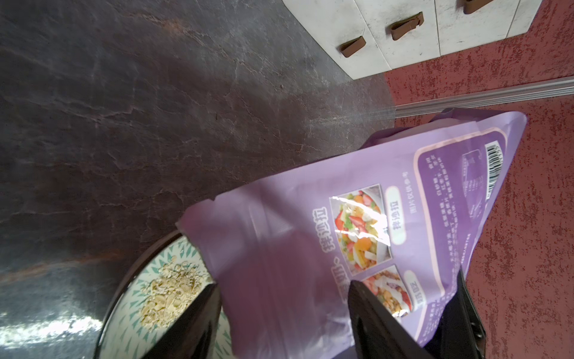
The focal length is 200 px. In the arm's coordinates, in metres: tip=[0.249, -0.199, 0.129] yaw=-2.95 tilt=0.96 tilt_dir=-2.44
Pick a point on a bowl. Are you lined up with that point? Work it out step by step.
Bowl: pixel (124, 295)
Spot straight below the gripper: (284, 292)
Gap right in the image ≈ -0.047 m
Gap up in the image ≈ -0.002 m
Image right, in the arm's axes = (cos(yaw), sin(yaw)) = (cos(-2.95), sin(-2.95)) = (-0.982, -0.190)
Image up, in the arm's axes = (-sin(yaw), cos(yaw)) = (0.190, -0.982)
Move = gap right * image right + gap up * image up = -0.047 * (-0.982, -0.190) + (-0.002) * (0.190, -0.982) = (0.046, 0.011) m
Goal = tip + move = (0.249, -0.199) + (0.046, 0.011) = (0.295, -0.188) m
Distance to move = sqrt(0.046^2 + 0.011^2) = 0.047 m
Lined up (within 0.02 m)? 0.047 >= 0.02, so no
